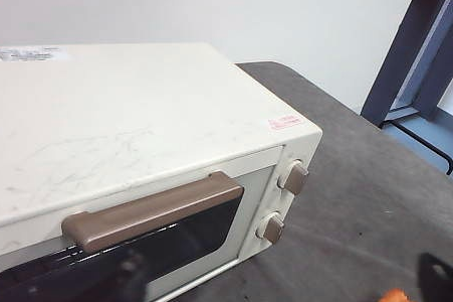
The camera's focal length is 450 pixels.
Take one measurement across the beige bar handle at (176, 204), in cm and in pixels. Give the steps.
True size ≈ 13.2 cm
Edge pixels: (68, 237), (240, 186)
Size in pixels = √((240 - 68)² + (237 - 186)²) = 179 px
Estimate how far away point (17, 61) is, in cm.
38.6
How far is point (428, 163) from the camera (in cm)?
100.6
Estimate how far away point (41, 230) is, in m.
0.278
